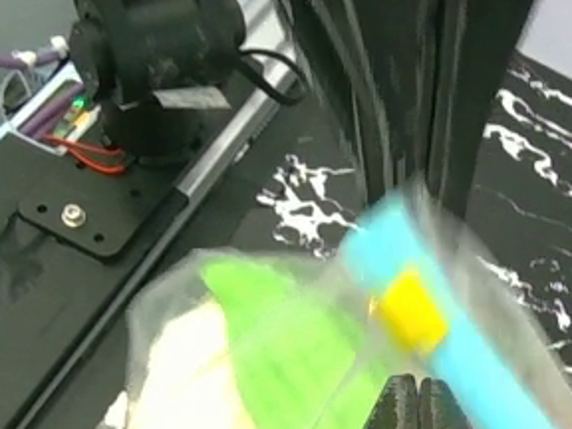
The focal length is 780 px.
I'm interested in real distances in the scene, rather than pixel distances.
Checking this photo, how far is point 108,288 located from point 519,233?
11.26 inches

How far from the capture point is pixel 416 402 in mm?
127

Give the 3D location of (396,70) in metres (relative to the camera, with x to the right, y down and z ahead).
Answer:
(0.020, -0.025, 0.139)

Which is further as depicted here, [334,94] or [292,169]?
[292,169]

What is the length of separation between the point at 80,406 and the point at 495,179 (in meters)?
0.33

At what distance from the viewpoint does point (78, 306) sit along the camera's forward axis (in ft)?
1.61

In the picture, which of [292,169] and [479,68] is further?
[292,169]

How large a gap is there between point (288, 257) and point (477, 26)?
0.40m

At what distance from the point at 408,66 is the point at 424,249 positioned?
35 mm

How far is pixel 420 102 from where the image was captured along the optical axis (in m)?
0.14

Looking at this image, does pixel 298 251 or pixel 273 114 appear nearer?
pixel 298 251

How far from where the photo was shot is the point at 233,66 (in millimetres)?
471

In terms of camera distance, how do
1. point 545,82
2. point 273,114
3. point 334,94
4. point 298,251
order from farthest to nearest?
point 545,82
point 273,114
point 298,251
point 334,94

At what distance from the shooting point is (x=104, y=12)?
42.8 cm

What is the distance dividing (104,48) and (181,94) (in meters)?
0.05

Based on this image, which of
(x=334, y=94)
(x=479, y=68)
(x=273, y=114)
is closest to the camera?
(x=479, y=68)

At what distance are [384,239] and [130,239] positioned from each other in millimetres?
381

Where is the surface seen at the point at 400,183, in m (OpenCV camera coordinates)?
(0.022, -0.006, 0.151)

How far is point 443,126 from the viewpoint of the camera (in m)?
0.14

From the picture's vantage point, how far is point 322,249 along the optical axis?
1.755 ft

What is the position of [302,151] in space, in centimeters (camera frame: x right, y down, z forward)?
(1.4, -4.5, 57.9)

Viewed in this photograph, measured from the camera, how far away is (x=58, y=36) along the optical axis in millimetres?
606

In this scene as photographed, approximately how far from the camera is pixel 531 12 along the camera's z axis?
133mm
